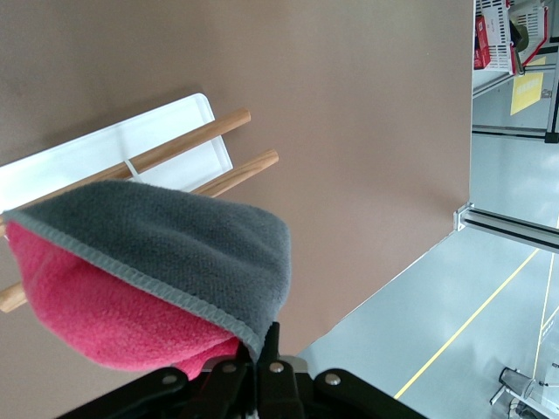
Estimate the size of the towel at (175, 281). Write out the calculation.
True size ≈ 12.3 cm
Edge pixels: (17, 262), (287, 295)
Size in pixels = sqrt((287 - 17)^2 + (295 - 262)^2) = 272 px
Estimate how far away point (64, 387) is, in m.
0.39
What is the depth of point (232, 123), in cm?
31.9
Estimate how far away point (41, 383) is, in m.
0.37
